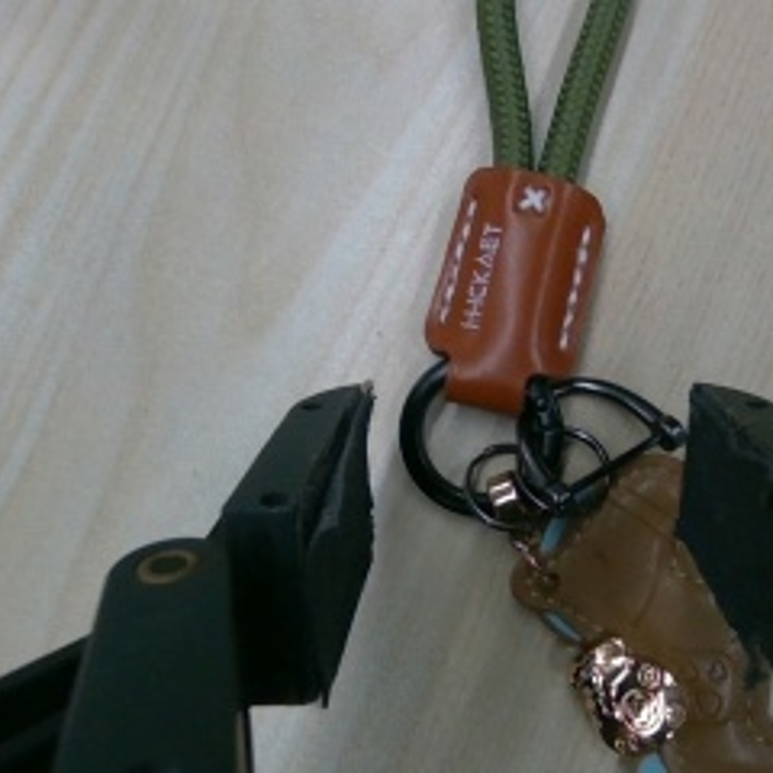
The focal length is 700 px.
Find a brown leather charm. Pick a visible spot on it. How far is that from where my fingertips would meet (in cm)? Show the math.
Where the fingertips would meet: at (533, 433), depth ≈ 11.4 cm
Brown leather charm: at (513, 288), depth ≈ 11.1 cm
Ahead = object depth − fingertip depth = 11.1 − 11.4 = -0.3 cm
Right of the fingertips ≈ -0.3 cm
Down from the fingertips ≈ -2.3 cm
Straight-line distance = √(ahead² + right² + down²) = √((-0.3)² + (-0.3)² + (-2.3)²) = 2.3 cm
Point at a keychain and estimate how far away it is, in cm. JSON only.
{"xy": [671, 684], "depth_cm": 11.0}
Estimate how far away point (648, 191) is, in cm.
12.5
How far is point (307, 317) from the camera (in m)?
0.127
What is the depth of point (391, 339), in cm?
12.5
